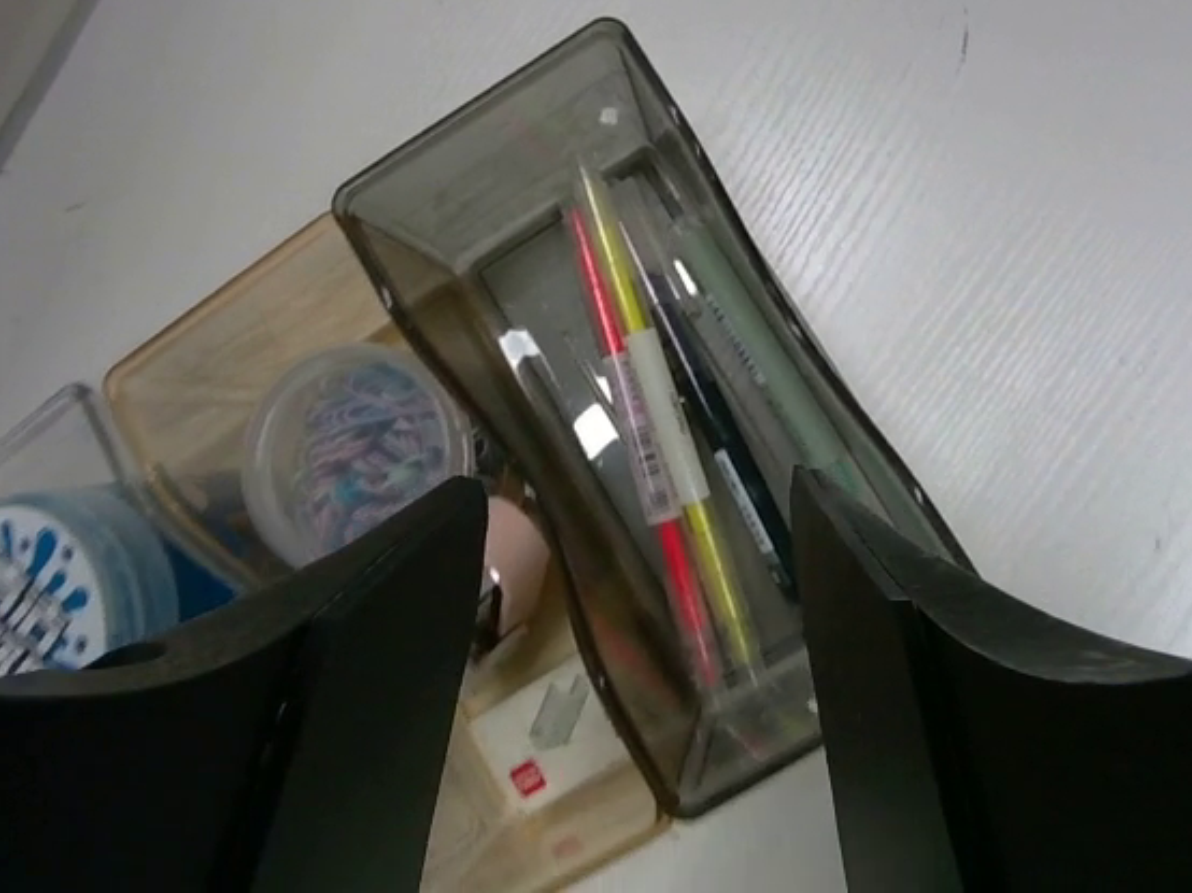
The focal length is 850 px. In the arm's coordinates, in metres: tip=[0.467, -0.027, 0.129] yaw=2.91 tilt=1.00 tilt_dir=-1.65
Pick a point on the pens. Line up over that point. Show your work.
Pens: pixel (659, 474)
Going straight down, the gripper lands at: (728, 486)
Gap right in the picture ≈ -0.017 m
Gap up in the picture ≈ 0.004 m
Picture right, in the arm's axes = (cos(yaw), sin(yaw)) = (cos(2.91), sin(2.91)) = (-0.973, 0.230)
Picture up, in the arm's axes = (-sin(yaw), cos(yaw)) = (-0.230, -0.973)
Move = gap right × picture right + gap up × picture up = -0.017 × (-0.973, 0.230) + 0.004 × (-0.230, -0.973) = (0.016, -0.008) m
Target = tip + move = (0.467, -0.027) + (0.016, -0.008) = (0.483, -0.035) m
Distance to move = √(0.016² + (-0.008)²) = 0.018 m
Lined up before moving (within 0.02 m)? 0.018 < 0.02, so yes
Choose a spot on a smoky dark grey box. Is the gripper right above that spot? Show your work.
Smoky dark grey box: pixel (491, 183)
Going straight down, the gripper lands at: (728, 486)
Gap right in the picture ≈ -0.055 m
Gap up in the picture ≈ 0.081 m
Picture right, in the arm's axes = (cos(yaw), sin(yaw)) = (cos(2.91), sin(2.91)) = (-0.973, 0.230)
Picture up, in the arm's axes = (-sin(yaw), cos(yaw)) = (-0.230, -0.973)
Move = gap right × picture right + gap up × picture up = -0.055 × (-0.973, 0.230) + 0.081 × (-0.230, -0.973) = (0.035, -0.091) m
Target = tip + move = (0.467, -0.027) + (0.035, -0.091) = (0.502, -0.118) m
Distance to move = √(0.035² + (-0.091)²) = 0.097 m
Lined up (within 0.02 m)? 0.097 ≥ 0.02, so no
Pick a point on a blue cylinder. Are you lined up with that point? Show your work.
Blue cylinder: pixel (48, 560)
Going straight down, the gripper lands at: (728, 486)
Gap right in the picture ≈ -0.149 m
Gap up in the picture ≈ -0.016 m
Picture right, in the arm's axes = (cos(yaw), sin(yaw)) = (cos(2.91), sin(2.91)) = (-0.973, 0.230)
Picture up, in the arm's axes = (-sin(yaw), cos(yaw)) = (-0.230, -0.973)
Move = gap right × picture right + gap up × picture up = -0.149 × (-0.973, 0.230) + (-0.016) × (-0.230, -0.973) = (0.149, -0.019) m
Target = tip + move = (0.467, -0.027) + (0.149, -0.019) = (0.616, -0.046) m
Distance to move = √(0.149² + (-0.019)²) = 0.150 m
Lined up (within 0.02 m)? 0.150 ≥ 0.02, so no
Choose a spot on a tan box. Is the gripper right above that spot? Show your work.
Tan box: pixel (211, 366)
Going straight down, the gripper lands at: (728, 486)
Gap right in the picture ≈ -0.120 m
Gap up in the picture ≈ 0.031 m
Picture right, in the arm's axes = (cos(yaw), sin(yaw)) = (cos(2.91), sin(2.91)) = (-0.973, 0.230)
Picture up, in the arm's axes = (-sin(yaw), cos(yaw)) = (-0.230, -0.973)
Move = gap right × picture right + gap up × picture up = -0.120 × (-0.973, 0.230) + 0.031 × (-0.230, -0.973) = (0.110, -0.058) m
Target = tip + move = (0.467, -0.027) + (0.110, -0.058) = (0.577, -0.085) m
Distance to move = √(0.110² + (-0.058)²) = 0.124 m
Lined up (within 0.02 m)? 0.124 ≥ 0.02, so no
